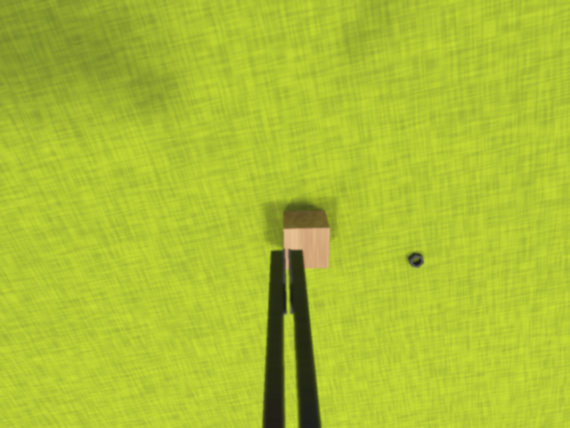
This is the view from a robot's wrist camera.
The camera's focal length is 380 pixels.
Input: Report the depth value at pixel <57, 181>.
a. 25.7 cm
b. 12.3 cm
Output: a
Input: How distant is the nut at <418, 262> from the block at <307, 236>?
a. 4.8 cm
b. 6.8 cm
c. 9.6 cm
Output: c
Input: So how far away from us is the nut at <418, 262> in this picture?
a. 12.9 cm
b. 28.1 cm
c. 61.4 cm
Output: b
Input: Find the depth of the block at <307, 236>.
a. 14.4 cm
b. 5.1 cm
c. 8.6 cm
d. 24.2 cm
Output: d
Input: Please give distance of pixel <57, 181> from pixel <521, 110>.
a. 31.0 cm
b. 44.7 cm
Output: a
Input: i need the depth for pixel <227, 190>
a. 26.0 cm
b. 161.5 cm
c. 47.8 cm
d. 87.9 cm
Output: a
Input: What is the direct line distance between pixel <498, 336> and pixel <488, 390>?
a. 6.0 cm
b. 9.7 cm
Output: a
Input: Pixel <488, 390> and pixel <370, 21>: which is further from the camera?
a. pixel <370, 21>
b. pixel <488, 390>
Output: b
